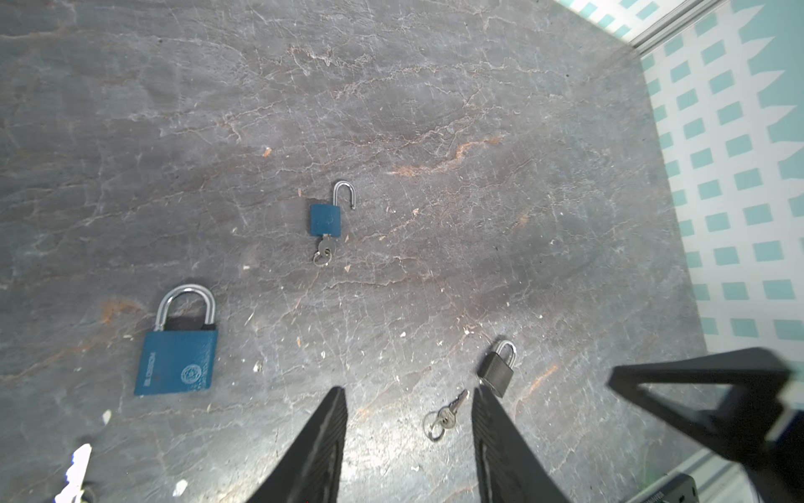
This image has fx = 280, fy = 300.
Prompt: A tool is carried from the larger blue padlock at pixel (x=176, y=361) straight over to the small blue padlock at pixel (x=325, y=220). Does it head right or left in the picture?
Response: right

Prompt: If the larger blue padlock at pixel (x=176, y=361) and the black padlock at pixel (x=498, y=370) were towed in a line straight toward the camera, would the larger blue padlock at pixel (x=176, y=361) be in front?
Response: yes

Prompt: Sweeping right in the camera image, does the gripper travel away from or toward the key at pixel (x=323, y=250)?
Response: away from

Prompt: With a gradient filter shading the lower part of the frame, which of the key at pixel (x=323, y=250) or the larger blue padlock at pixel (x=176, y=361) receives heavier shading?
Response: the larger blue padlock

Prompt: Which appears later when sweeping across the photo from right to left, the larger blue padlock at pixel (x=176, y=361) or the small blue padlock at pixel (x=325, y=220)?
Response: the larger blue padlock

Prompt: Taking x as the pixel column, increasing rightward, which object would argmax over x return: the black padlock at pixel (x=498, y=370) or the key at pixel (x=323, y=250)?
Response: the black padlock

